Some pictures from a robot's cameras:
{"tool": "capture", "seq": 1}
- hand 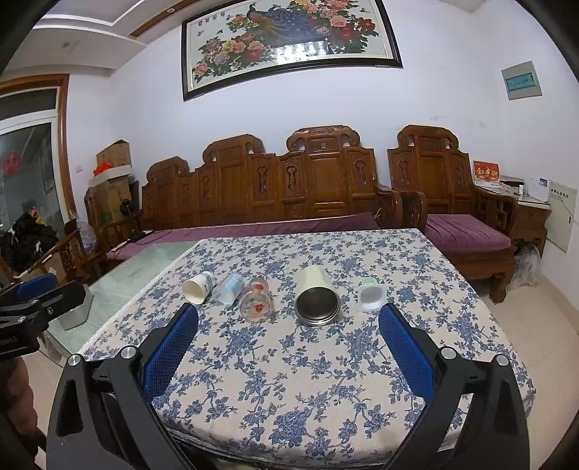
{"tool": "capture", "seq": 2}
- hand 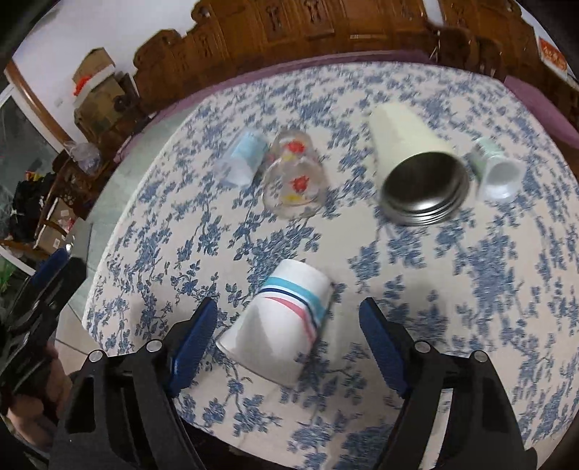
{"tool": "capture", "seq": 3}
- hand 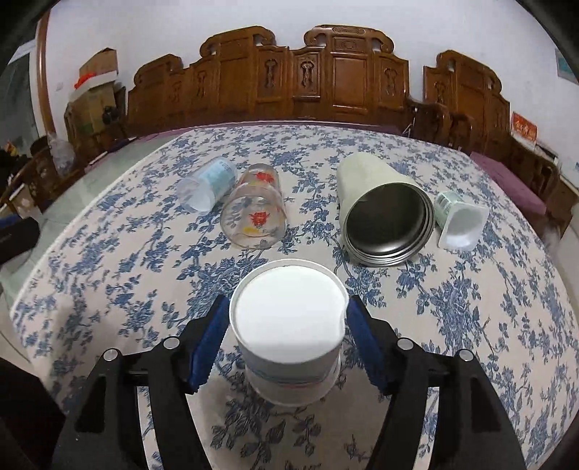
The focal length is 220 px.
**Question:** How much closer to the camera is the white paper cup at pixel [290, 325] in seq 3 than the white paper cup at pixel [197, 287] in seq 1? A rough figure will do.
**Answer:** 0.44 m

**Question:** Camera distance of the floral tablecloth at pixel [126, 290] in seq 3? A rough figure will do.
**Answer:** 0.20 m

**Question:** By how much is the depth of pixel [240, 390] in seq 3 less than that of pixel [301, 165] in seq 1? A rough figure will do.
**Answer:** 1.39 m

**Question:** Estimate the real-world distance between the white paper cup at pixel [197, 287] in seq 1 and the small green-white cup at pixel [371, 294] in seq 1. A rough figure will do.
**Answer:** 0.42 m

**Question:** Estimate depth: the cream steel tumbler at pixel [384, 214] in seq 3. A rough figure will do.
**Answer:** 0.22 m

